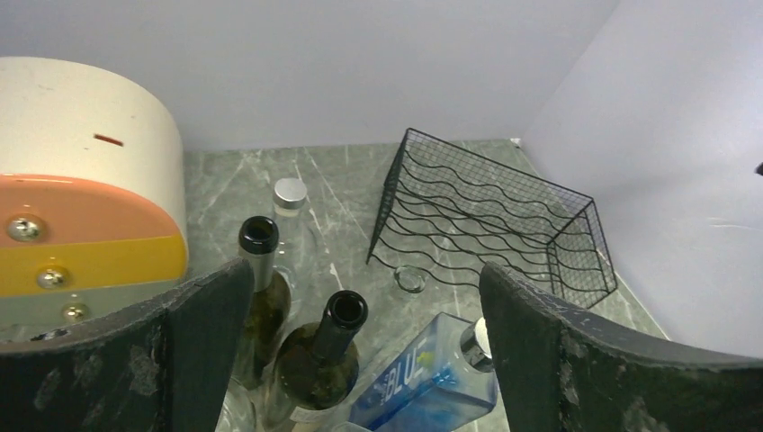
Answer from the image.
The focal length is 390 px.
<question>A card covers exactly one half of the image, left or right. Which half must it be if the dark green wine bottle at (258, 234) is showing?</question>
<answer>right</answer>
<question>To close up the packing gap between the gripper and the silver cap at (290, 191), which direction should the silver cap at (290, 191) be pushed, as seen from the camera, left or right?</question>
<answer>right</answer>
